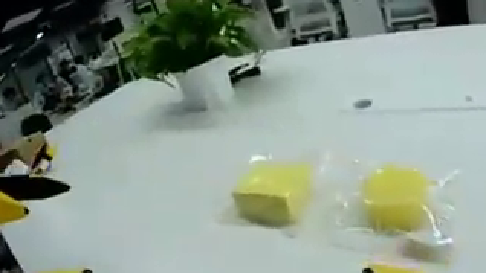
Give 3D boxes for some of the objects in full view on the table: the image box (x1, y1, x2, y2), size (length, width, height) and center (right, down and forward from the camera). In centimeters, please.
yellow sponge: [362, 165, 431, 232]; [7.2, 6.8, 4.2]; [16.6, 7.4, 31.7] cm

